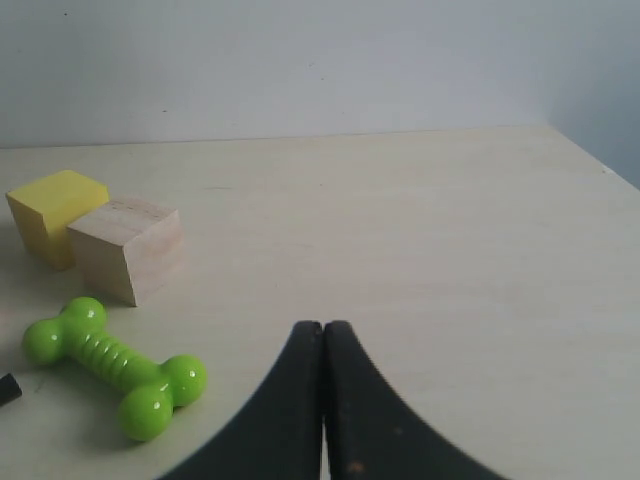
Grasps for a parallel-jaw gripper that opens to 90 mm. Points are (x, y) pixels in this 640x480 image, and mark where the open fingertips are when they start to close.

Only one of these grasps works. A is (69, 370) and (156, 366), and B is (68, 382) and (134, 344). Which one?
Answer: B

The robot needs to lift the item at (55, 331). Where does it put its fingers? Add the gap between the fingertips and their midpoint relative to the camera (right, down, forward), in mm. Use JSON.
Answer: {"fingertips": [[87, 395], [144, 350]], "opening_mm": 45, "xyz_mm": [-134, 102, 331]}

